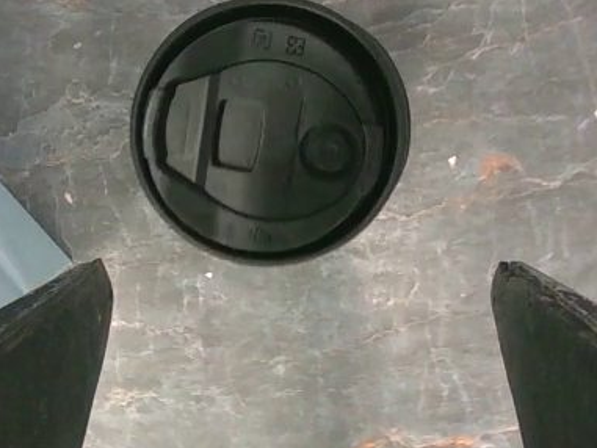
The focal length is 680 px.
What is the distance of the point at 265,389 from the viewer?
35.9 centimetres

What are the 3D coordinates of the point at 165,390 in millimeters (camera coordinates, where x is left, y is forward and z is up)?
(70, 361, -88)

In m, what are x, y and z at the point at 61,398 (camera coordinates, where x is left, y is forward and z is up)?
(0.042, 0.121, -0.031)

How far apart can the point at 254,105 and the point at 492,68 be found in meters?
0.157

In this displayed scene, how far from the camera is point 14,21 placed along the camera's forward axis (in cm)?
32.1

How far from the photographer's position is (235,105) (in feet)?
0.690

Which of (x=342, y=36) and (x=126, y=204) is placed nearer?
(x=342, y=36)

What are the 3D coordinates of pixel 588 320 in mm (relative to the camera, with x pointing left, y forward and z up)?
(-45, 105, -15)

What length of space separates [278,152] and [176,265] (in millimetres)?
151

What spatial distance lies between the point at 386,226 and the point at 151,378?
0.147 m

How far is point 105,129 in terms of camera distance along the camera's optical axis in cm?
33.1

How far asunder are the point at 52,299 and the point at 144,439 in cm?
27.3

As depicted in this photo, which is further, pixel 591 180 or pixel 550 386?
pixel 591 180

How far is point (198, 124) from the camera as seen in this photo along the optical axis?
21.2 centimetres

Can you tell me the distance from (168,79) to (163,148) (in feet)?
0.071

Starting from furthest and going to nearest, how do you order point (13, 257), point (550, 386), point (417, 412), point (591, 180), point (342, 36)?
point (417, 412), point (591, 180), point (13, 257), point (342, 36), point (550, 386)

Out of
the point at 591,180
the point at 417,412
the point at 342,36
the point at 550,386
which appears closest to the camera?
the point at 550,386

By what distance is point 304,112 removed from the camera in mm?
209

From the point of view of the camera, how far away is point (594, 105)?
322mm

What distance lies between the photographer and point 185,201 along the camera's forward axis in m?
0.217

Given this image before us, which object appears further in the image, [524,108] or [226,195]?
[524,108]

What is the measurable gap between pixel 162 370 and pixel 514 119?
0.721 feet

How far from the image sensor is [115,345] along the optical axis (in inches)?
14.03
